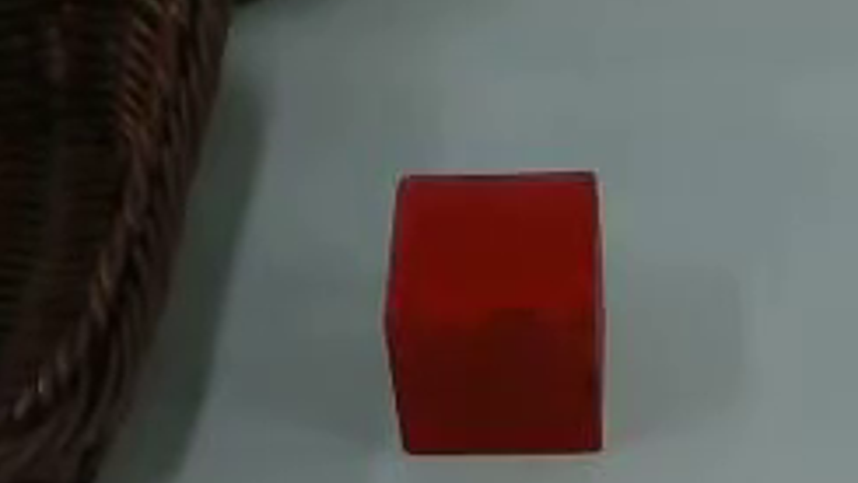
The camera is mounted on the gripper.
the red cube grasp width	49 mm.
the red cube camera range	493 mm.
